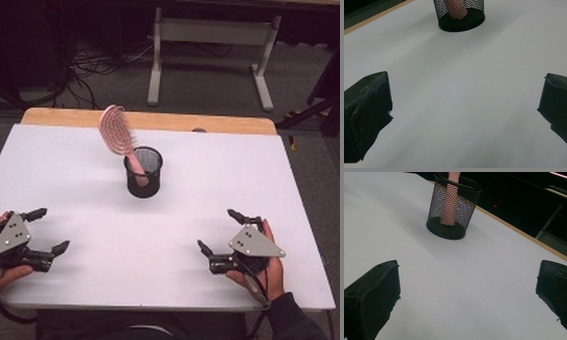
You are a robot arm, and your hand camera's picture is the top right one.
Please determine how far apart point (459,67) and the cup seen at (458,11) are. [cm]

Roughly 11.6 cm.

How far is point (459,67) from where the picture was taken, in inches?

About 8.2 in.

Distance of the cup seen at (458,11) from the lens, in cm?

It's 27.3 cm away.

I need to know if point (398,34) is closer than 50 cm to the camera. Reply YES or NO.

YES

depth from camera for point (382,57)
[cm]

It's 25.5 cm away.

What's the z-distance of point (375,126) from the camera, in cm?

It's about 8.0 cm away.

